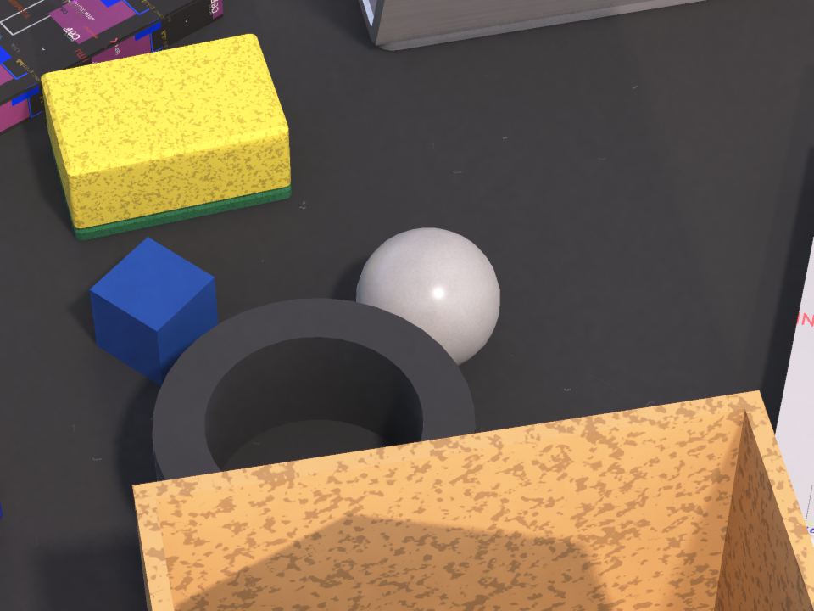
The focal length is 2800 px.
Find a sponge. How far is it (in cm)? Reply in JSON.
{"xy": [167, 136], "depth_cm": 107.0}
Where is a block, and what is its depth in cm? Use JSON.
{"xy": [153, 309], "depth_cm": 102.5}
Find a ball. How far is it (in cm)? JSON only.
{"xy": [435, 288], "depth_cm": 100.9}
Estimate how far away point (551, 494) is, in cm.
90.0
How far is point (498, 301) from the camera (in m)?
1.029
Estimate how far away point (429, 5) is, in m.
1.120
